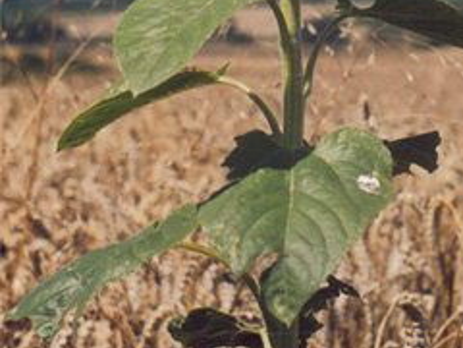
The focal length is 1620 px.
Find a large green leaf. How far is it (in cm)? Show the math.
Pixel: (301, 215)
Opposite edges: (232, 269), (386, 149)
Size in pixels = √((386 − 232)² + (269 − 149)²) = 195 px
Real size ≈ 12.3 cm
Distance = focal length × real size / size in pixels = 1620 × 12.3 / 195 = 102.2 cm
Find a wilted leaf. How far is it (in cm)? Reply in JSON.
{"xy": [417, 18], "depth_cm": 110.5}
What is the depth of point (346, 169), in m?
1.047
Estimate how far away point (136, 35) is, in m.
1.057
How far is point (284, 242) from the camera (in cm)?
100.6
